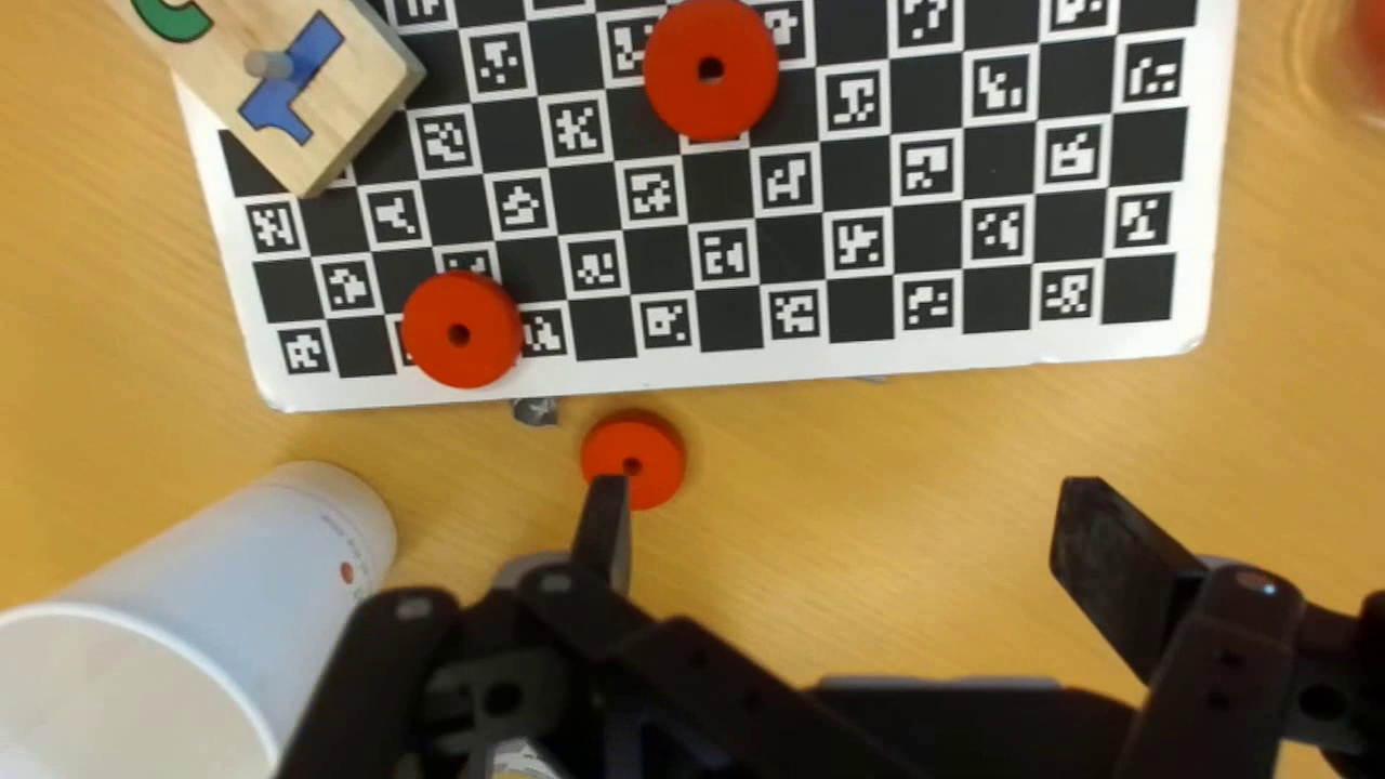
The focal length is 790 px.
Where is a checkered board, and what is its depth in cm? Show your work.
Position in the image: (949, 220)
Opposite edges: (211, 213), (1222, 152)
Size in pixels = √((1222 - 211)² + (213 - 152)²) = 1013 px
True size ≈ 29.7 cm
Depth = focal length · true size / size in pixels = 790 · 29.7 / 1013 = 23.2 cm
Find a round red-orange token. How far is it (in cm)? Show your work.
Position in the image: (709, 50)
Opposite edges: (644, 70), (778, 70)
Size in pixels = 778 - 644 = 134 px
True size ≈ 3.6 cm
Depth = focal length · true size / size in pixels = 790 · 3.6 / 134 = 21.2 cm
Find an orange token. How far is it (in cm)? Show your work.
Position in the image: (632, 445)
Opposite edges: (592, 430), (680, 484)
Size in pixels = √((680 - 592)² + (484 - 430)²) = 103 px
True size ≈ 3.6 cm
Depth = focal length · true size / size in pixels = 790 · 3.6 / 103 = 27.6 cm
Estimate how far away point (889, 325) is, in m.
0.241
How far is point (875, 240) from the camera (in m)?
0.234
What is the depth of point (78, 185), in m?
0.263
